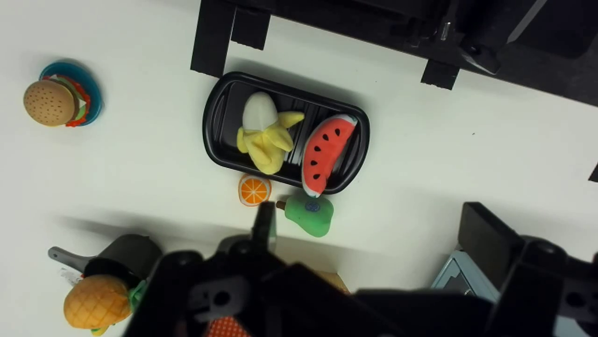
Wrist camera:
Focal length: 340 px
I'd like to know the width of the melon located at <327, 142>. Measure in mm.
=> I'd put it at 53 mm.
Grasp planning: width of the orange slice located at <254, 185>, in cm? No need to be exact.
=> Close to 5 cm.
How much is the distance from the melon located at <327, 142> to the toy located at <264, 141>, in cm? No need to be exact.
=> It's about 9 cm.
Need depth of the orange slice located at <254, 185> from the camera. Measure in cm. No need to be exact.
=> Depth: 56 cm.
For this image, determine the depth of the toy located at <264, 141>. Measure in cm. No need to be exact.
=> The depth is 51 cm.
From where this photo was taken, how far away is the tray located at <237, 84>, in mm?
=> It's 519 mm away.
